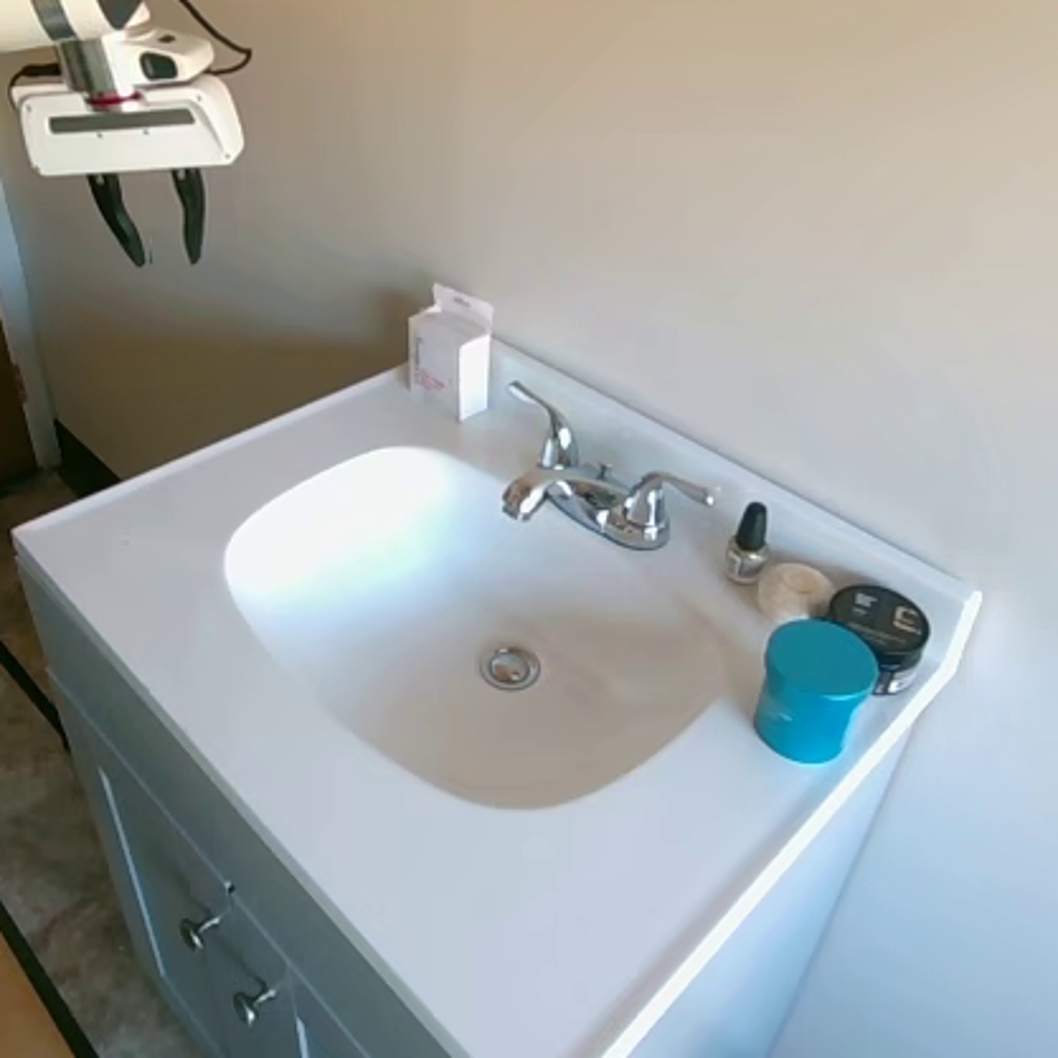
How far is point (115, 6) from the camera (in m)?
0.747
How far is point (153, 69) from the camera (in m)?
0.844
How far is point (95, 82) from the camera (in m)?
0.846
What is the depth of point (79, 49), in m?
0.831
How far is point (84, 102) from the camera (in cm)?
88.2
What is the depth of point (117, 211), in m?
0.948
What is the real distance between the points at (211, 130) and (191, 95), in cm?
3.4
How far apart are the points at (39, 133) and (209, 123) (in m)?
0.166
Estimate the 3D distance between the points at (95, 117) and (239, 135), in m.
0.128
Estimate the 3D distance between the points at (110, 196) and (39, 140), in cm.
7.6
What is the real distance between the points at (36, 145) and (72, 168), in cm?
3.6
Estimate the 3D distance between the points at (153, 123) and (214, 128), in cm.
5.9
